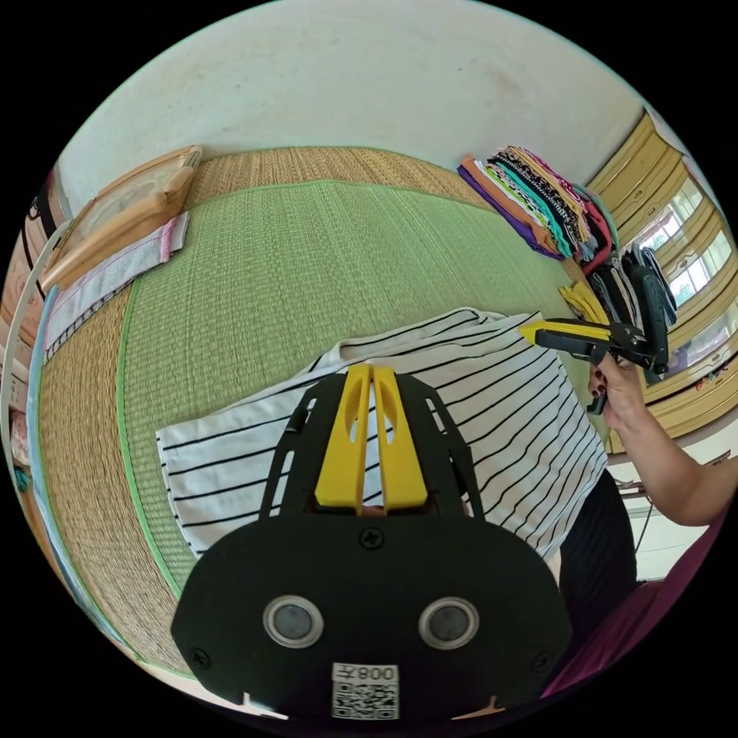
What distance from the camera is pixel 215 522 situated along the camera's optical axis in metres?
0.176

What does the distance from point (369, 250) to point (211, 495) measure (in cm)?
49.8

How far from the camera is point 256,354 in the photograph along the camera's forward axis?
0.286 metres

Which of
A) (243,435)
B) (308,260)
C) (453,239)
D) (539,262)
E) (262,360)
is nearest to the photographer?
(243,435)

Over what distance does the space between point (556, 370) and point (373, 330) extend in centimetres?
46.2

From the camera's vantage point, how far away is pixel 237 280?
313 millimetres

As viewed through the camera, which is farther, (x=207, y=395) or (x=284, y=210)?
(x=284, y=210)

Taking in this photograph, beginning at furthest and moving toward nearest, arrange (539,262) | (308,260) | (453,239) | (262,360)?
1. (539,262)
2. (453,239)
3. (308,260)
4. (262,360)

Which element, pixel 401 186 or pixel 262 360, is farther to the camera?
pixel 401 186

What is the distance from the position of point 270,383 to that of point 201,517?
0.200 metres

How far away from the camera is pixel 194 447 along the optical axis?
205mm

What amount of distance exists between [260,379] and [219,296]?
17.2 cm

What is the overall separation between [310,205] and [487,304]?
49.6 centimetres

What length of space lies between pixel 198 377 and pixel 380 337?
0.284 metres

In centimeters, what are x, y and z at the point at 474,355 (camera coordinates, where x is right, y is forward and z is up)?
(19.1, 36.9, 3.7)

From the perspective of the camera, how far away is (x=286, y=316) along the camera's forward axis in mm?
317

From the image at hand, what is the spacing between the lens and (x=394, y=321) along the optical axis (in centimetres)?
36.4

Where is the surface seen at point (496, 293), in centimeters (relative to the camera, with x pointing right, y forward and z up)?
(33.1, 48.9, 21.7)

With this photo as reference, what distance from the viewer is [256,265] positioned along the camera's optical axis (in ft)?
1.088

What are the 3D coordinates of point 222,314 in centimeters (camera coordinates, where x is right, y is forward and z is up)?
(-23.7, 28.8, 9.8)

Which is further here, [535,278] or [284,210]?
[535,278]

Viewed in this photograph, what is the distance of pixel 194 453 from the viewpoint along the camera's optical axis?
20.2 centimetres

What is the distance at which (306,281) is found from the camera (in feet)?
1.139
